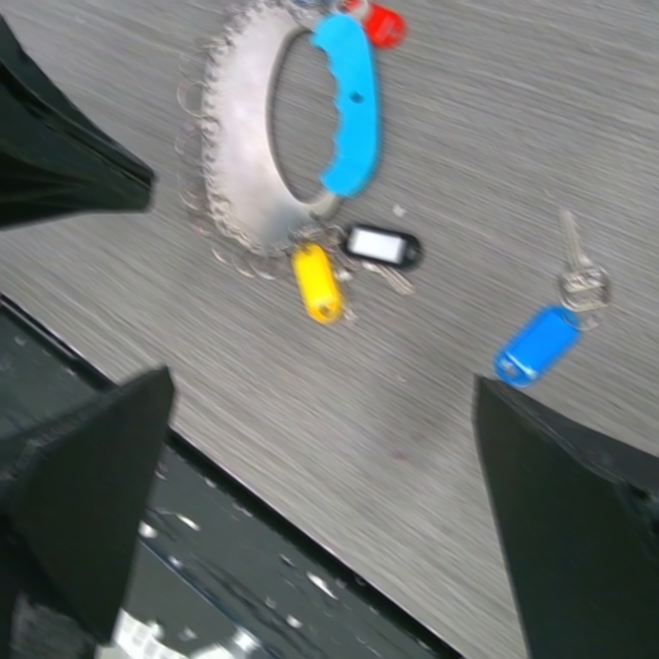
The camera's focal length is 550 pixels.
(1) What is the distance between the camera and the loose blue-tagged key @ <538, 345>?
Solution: About 11.0 in.
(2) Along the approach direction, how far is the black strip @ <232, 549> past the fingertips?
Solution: 1.0 in or so.
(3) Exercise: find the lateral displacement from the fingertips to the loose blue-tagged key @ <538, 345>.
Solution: I'd say 4.3 in to the right.
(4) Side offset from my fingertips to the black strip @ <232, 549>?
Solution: About 2.2 in to the left, I think.
